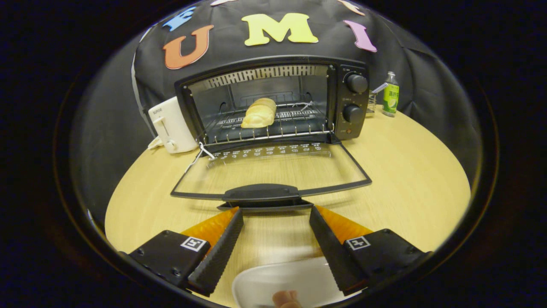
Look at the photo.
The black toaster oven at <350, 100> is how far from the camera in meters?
0.186 metres.
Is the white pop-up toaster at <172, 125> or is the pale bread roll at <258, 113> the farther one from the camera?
The white pop-up toaster.
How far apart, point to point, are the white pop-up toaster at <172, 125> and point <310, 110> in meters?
0.313 metres.
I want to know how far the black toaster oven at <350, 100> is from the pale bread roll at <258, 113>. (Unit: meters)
0.150 metres.
